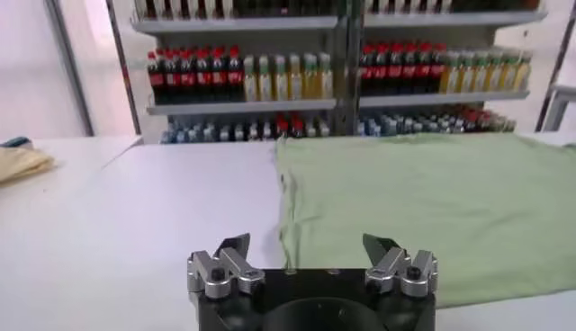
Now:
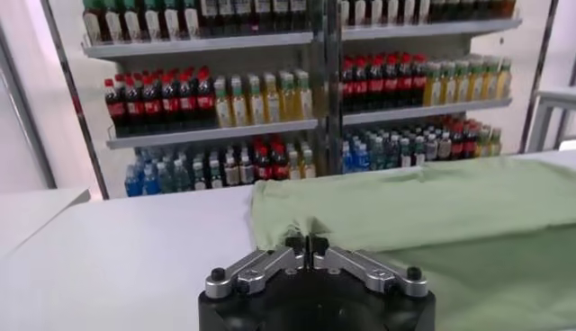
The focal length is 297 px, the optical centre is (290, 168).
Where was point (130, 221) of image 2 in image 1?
[179, 158]
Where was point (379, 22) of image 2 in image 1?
[402, 11]
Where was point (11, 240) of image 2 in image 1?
[95, 164]
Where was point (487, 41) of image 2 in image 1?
[511, 34]
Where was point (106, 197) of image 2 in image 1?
hidden
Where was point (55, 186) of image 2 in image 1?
hidden
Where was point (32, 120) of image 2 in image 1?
[80, 87]
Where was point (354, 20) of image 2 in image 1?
[377, 7]
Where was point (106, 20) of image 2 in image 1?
out of view
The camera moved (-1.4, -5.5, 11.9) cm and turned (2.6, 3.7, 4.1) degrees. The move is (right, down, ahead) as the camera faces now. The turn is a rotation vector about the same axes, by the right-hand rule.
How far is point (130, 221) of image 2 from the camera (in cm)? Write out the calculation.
Same point in image 1: (179, 158)
Lens distortion: small
Corrected for the turn = (179, 158) rotated by (-2.6, -3.7, -4.1) degrees = (157, 180)
Parallax in y = 180 - 221 = -41 px
Pixels from centre = 180 - 168 = 12 px
Depth = (focal length · move down - pixels from centre · move ahead) / parallax = (297 · (-5.5) - 12 · 11.9) / (-41) = (-1633.5 - 142.8) / (-41) = -1776.3 / (-41) = 43.3 cm
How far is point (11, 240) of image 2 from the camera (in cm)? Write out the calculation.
Same point in image 1: (95, 164)
Lens distortion: small
Corrected for the turn = (95, 164) rotated by (-2.6, -3.7, -4.1) degrees = (67, 193)
Parallax in x = 67 - 11 = 56 px
Pixels from centre = 67 - 290 = -223 px
Depth = (focal length · move right - pixels from centre · move ahead) / parallax = (297 · (-1.4) - (-223) · 11.9) / 56 = (-415.8 - (-2653.7)) / 56 = 2237.9 / 56 = 40.0 cm
